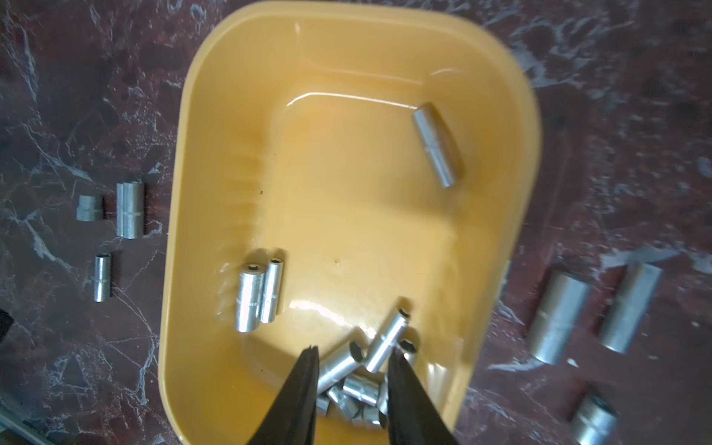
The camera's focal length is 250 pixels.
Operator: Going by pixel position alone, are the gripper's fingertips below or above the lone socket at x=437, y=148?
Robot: Below
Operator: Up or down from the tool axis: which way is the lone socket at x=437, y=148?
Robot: up
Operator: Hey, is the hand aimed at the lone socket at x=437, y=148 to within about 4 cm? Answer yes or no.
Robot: No
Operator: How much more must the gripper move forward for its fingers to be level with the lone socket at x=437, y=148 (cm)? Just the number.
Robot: 8.8
